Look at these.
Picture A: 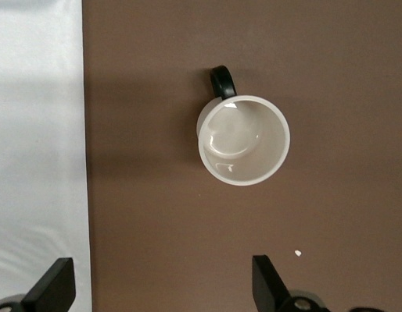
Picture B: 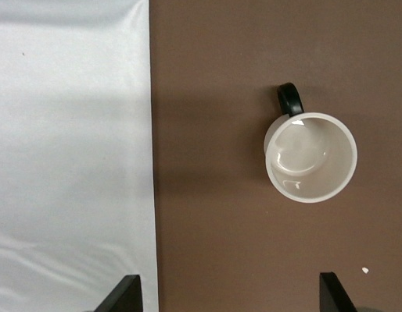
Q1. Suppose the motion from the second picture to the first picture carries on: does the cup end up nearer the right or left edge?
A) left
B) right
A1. A

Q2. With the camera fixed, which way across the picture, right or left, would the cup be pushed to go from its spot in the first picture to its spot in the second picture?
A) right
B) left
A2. A

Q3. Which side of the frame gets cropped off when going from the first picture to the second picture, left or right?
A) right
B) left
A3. A

